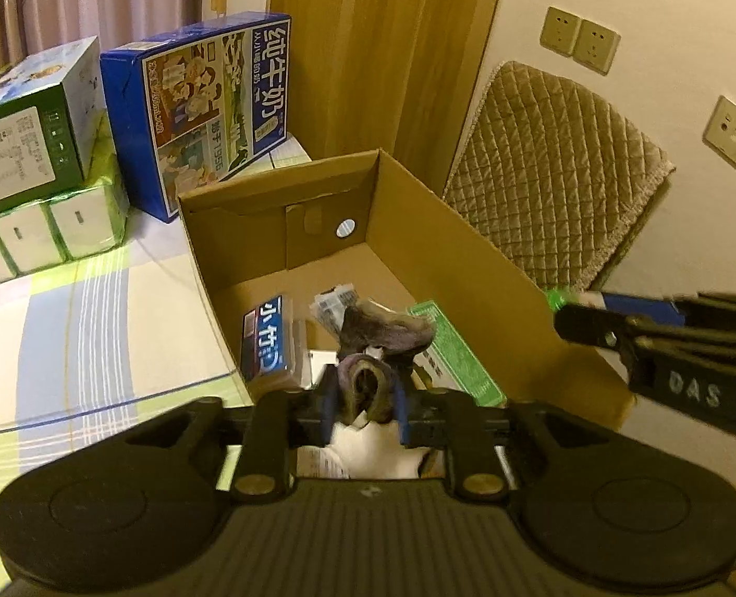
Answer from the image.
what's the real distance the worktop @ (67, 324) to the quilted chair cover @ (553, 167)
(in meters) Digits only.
0.789
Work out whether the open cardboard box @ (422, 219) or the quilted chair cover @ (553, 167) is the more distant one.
quilted chair cover
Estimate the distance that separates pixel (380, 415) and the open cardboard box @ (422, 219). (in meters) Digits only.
0.264
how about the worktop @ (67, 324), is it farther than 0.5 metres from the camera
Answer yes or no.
No.
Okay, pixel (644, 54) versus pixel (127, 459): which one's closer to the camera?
pixel (127, 459)
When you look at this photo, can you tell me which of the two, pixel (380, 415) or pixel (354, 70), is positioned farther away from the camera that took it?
pixel (354, 70)
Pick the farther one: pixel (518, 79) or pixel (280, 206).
pixel (518, 79)
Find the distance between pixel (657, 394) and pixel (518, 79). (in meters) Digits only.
0.732
